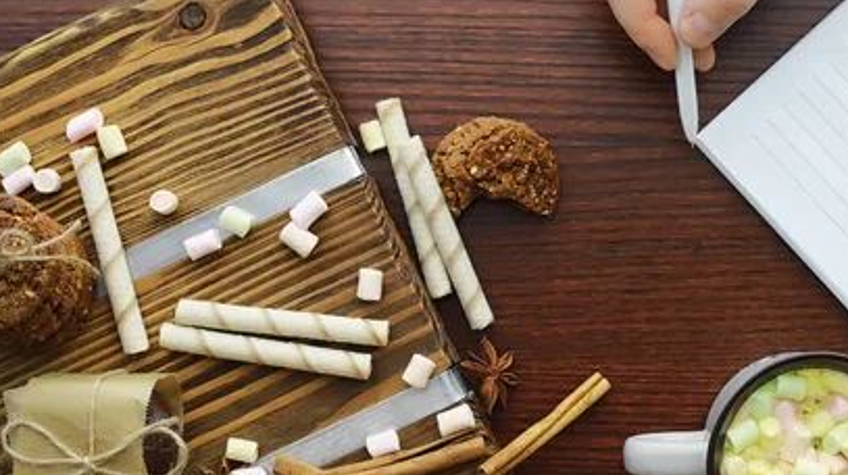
What's the range from the camera to the white mug?
[A] 796 millimeters
[B] 429 millimeters
A
Along the viewing direction, how far away is point (796, 32)?
[A] 1683 millimeters
[B] 881 millimeters
B
the depth at the wafer roll stick at (282, 323)?
[A] 1771 millimeters
[B] 401 millimeters
[C] 842 millimeters
[D] 3723 millimeters
C
How far is the wafer roll stick at (282, 323) located from the white mug at (713, 446)?
[A] 122 millimeters
[B] 204 millimeters
B
Has the cinnamon stick at (394, 471) got more than 1000 millimeters of space between it and the camera?
[A] No
[B] Yes
A
